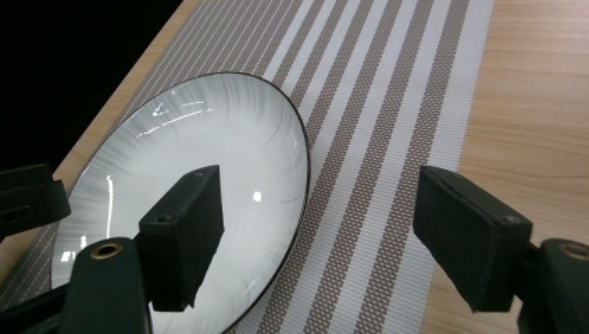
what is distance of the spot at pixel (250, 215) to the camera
18.5 cm
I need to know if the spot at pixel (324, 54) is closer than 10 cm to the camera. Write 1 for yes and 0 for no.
0
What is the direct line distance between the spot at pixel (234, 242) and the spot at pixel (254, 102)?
9.2 cm
